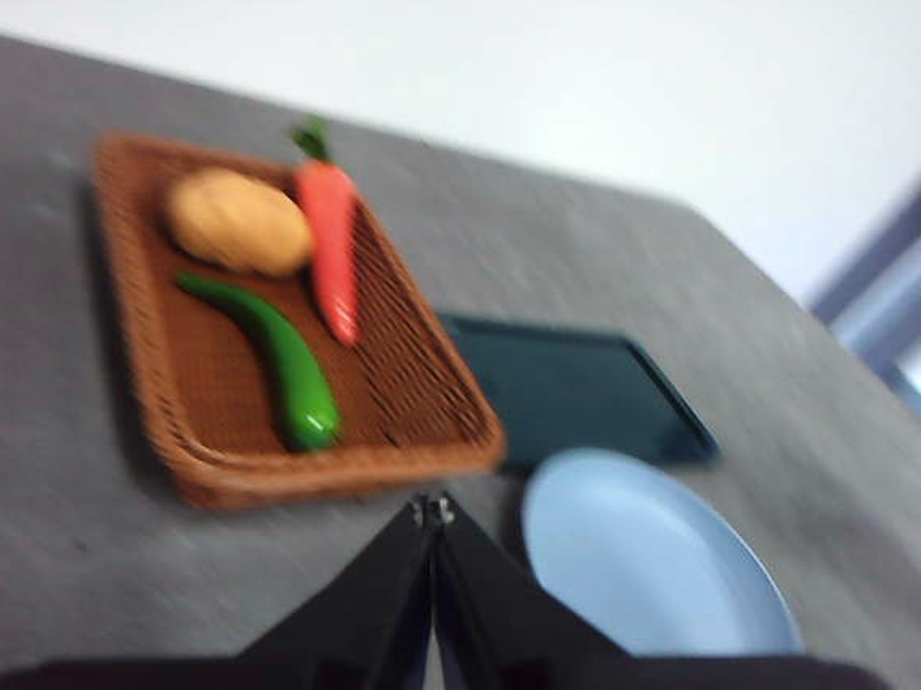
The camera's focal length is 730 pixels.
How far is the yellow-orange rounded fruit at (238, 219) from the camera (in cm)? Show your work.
Physical size ~ 6.3 cm
Endpoints: (222, 267), (253, 178)
Size in pixels = sqrt((253 - 222)**2 + (267 - 178)**2) = 94 px
Distance = focal length * physical size / size in pixels = 730 * 6.3 / 94 = 48.9 cm
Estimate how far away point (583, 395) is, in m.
0.610
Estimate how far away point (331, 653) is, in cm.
7.9
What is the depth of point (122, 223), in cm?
40.7
